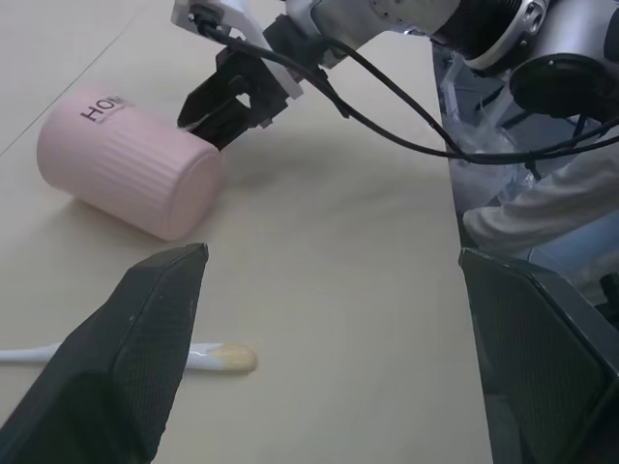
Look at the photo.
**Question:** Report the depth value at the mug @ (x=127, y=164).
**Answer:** 25.7 cm

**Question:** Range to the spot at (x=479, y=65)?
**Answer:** 29.6 cm

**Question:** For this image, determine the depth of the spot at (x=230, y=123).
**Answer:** 31.0 cm

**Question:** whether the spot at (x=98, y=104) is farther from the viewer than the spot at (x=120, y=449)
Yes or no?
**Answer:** Yes

